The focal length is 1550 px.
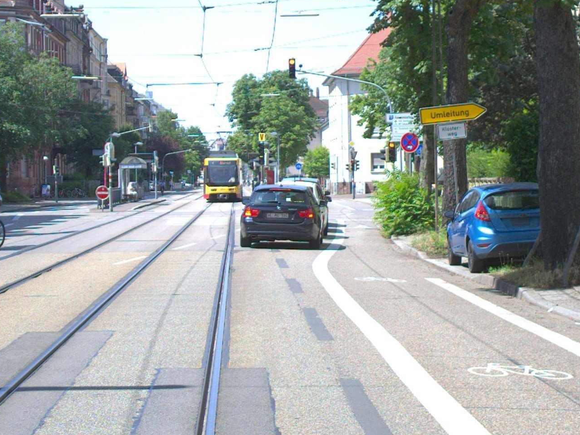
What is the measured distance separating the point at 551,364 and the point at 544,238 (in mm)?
12376

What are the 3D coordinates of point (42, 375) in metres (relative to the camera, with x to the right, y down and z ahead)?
(-1.94, 1.23, 12.14)

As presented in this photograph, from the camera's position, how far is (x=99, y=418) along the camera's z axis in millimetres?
9852

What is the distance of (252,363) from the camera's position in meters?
12.7

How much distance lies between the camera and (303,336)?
1483 centimetres

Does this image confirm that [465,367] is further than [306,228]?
No

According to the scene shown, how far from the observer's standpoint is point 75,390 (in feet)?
36.5

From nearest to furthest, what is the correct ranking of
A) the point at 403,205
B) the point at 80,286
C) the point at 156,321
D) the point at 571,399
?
the point at 571,399
the point at 156,321
the point at 80,286
the point at 403,205

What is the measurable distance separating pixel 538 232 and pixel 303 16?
1683 inches

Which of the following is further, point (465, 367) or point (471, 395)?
point (465, 367)

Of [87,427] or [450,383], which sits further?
[450,383]

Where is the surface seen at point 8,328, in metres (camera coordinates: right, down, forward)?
(-2.87, 1.13, 15.79)

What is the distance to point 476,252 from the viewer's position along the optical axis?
26780mm

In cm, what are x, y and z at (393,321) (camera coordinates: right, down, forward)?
(112, 112, 1674)

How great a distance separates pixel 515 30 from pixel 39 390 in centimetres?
3380

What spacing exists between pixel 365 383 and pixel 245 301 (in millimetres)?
7771

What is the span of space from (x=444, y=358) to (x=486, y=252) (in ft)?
41.0

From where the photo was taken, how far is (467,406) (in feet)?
34.0

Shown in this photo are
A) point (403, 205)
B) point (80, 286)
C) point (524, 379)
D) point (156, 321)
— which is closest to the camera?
point (524, 379)

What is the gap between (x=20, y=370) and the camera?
1234 centimetres

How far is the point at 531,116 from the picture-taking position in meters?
45.0

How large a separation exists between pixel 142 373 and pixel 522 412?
3262 millimetres

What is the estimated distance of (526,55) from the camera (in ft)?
138
